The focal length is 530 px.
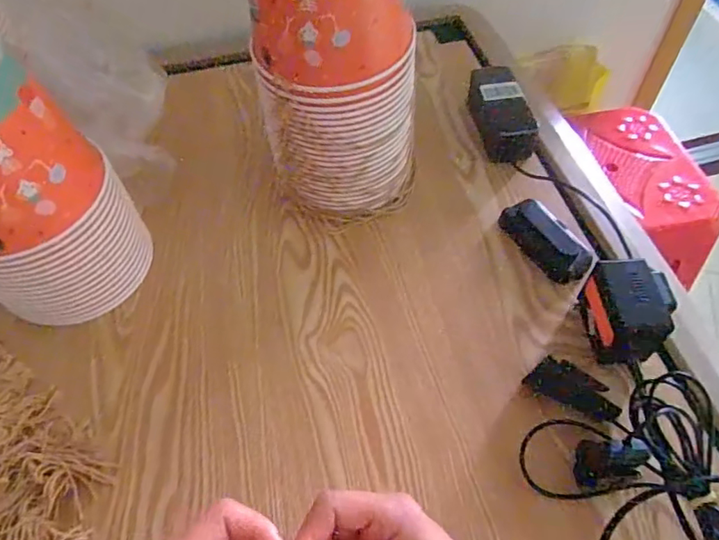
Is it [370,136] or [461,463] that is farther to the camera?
[370,136]

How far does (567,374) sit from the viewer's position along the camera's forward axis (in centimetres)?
47.2

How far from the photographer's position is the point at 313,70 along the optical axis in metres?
0.47

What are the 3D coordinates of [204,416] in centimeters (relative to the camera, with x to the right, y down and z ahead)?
(-14.4, 13.6, 48.7)

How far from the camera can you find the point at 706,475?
0.41 meters

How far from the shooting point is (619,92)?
1.22 meters

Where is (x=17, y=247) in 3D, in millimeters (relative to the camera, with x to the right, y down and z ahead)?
(-289, -19, 443)

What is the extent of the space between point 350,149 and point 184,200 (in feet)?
0.76

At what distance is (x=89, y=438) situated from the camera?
0.47m

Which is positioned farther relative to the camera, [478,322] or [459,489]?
[478,322]

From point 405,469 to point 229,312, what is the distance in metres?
0.24

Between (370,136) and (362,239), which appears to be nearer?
(370,136)

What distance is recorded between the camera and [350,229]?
600mm

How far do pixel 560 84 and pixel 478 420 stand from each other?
0.78 metres

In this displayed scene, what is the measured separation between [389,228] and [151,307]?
0.27m

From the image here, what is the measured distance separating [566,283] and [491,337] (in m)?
0.10

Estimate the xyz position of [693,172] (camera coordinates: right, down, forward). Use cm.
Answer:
(55.8, -16.3, 87.7)

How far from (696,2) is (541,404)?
1.08m

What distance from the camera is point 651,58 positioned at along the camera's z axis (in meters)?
1.18

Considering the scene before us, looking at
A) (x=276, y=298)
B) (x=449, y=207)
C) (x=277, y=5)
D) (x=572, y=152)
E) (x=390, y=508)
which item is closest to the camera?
(x=390, y=508)

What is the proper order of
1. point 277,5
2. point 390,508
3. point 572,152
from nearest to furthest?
1. point 390,508
2. point 277,5
3. point 572,152

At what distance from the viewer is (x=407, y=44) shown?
0.51 metres

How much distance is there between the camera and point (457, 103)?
0.73m
